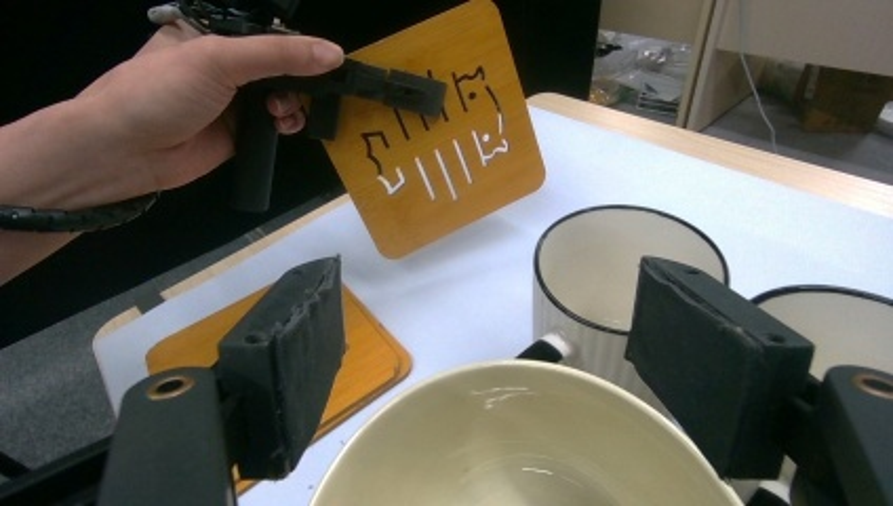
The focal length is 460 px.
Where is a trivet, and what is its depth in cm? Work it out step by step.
Location: (443, 148)
Opposite edges: (337, 173), (521, 84)
Span in pixels = √((521 − 337)² + (173 − 84)²) = 204 px
Actual span ≈ 14.1 cm
Depth = focal length × actual span / span in pixels = 460 × 14.1 / 204 = 31.8 cm
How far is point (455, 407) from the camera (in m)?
0.15
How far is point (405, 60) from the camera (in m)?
0.29
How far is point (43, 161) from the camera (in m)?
0.20
